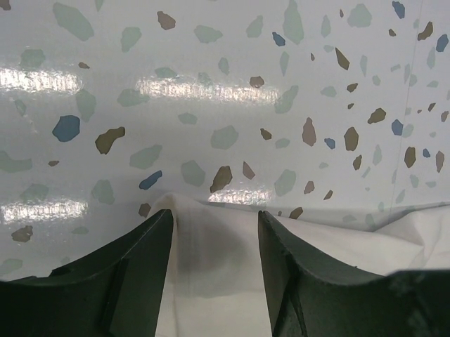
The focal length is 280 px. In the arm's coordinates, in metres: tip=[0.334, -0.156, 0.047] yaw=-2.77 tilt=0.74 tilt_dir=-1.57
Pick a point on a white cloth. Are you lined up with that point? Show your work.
White cloth: pixel (213, 295)
Going straight down, the gripper lands at: (200, 200)
Error right in the image: about 0.008 m
Error up in the image: about -0.068 m
Image right, in the arm's axes = (cos(yaw), sin(yaw)) = (cos(-2.77), sin(-2.77)) = (-0.932, -0.363)
Image up, in the arm's axes = (-sin(yaw), cos(yaw)) = (0.363, -0.932)
Move = error right * image right + error up * image up = 0.008 * (-0.932, -0.363) + (-0.068) * (0.363, -0.932) = (-0.032, 0.060) m
New position = tip + move = (0.334, -0.156) + (-0.032, 0.060) = (0.302, -0.096) m
Length of the move = sqrt((-0.032)^2 + 0.060^2) = 0.068 m
Lined up (within 0.02 m)? 0.068 >= 0.02, so no
